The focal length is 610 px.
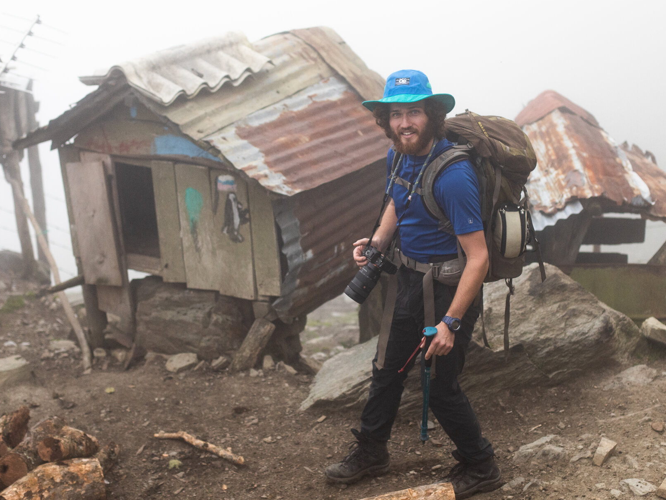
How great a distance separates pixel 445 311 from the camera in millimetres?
3465

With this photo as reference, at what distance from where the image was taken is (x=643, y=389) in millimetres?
4629

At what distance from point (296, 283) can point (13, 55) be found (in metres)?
4.13

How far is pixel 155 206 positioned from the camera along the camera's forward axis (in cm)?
814

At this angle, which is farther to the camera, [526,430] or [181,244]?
[181,244]

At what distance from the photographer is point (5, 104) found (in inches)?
440

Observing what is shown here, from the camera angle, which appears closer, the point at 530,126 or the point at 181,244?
the point at 181,244

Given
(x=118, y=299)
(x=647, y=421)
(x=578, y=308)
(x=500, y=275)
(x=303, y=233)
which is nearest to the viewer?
(x=500, y=275)

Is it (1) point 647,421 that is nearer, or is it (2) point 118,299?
(1) point 647,421

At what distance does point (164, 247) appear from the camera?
23.5ft

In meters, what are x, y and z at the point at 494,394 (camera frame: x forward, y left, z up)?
(4.94, -1.31, -1.17)

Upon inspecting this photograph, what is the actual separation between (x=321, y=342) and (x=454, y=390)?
7900mm

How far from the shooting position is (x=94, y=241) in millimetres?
7567

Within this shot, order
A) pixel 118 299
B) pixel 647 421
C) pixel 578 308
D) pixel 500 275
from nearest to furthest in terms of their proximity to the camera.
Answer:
pixel 500 275 < pixel 647 421 < pixel 578 308 < pixel 118 299

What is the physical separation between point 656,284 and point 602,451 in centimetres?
390

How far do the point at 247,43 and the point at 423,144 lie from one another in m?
5.18

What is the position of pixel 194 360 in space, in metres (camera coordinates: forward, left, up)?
(7.01, 1.57, -1.24)

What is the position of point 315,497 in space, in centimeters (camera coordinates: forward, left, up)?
(401, 11, -159)

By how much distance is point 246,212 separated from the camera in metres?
6.48

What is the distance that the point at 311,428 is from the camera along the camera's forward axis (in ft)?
17.0

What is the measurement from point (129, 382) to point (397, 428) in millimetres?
3193

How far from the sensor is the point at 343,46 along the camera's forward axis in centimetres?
858

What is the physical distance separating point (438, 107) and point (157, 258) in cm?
500
